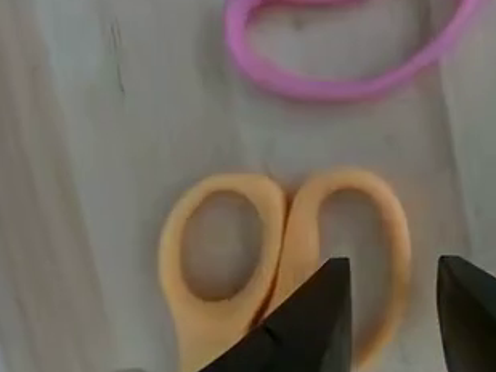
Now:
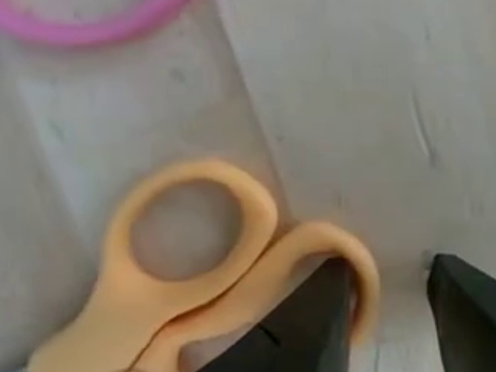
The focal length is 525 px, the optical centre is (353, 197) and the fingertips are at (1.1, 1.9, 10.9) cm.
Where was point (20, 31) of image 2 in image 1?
[255, 78]
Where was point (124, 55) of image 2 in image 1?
[346, 114]
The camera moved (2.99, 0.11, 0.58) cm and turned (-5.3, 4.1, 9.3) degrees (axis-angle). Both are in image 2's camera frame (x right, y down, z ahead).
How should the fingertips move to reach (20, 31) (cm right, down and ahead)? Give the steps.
Match in image 1: (255, 78)
Lens distortion: small
Corrected for the turn = (255, 78) rotated by (5.3, -4.1, -9.3) degrees = (190, 45)
Shift in x = 190 - 20 = 170 px
Pixels from centre = 190 - 353 = -163 px
Depth = (focal length · move right - pixels from centre · move ahead) / shift = (525 · 2.99 - (-163) · 0.58) / 170 = (1569.75 - (-94.54)) / 170 = 1664.29 / 170 = 9.8 cm
Right of the camera = (x - centre x) · depth / focal length = (20 - 353) · 9.8 / 525 = -6.2 cm
Down from the camera = (y - centre y) · depth / focal length = (31 - 197) · 9.8 / 525 = -3.1 cm
Offset = (right, down, depth) - fingertips = (-6.2, -3.1, 9.8) - (1.1, 1.9, 10.9) = (-7.3, -5.0, -1.1) cm
Would closing now pinch that exact spot? no
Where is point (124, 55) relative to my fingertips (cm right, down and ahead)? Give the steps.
Match in image 1: (346, 114)
Lens distortion: small
Corrected for the turn = (346, 114) rotated by (5.3, -4.1, -9.3) degrees = (290, 68)
Shift in x = 290 - 124 = 166 px
Pixels from centre = 290 - 353 = -63 px
Depth = (focal length · move right - pixels from centre · move ahead) / shift = (525 · 2.99 - (-63) · 0.58) / 166 = (1569.75 - (-36.54)) / 166 = 1606.29 / 166 = 9.7 cm
Right of the camera = (x - centre x) · depth / focal length = (124 - 353) · 9.7 / 525 = -4.2 cm
Down from the camera = (y - centre y) · depth / focal length = (55 - 197) · 9.7 / 525 = -2.6 cm
Offset = (right, down, depth) - fingertips = (-4.2, -2.6, 9.7) - (1.1, 1.9, 10.9) = (-5.3, -4.5, -1.2) cm
Would closing now pinch that exact spot? no
